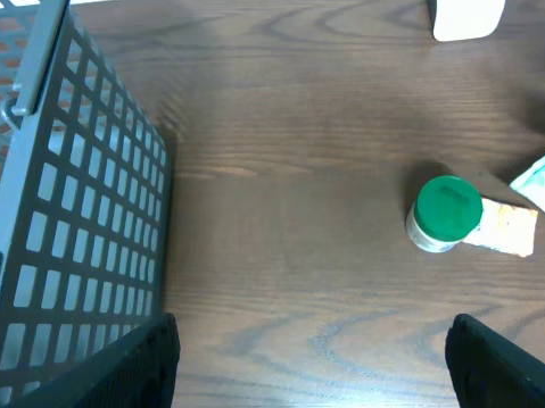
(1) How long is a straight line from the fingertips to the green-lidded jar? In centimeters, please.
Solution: 30.5
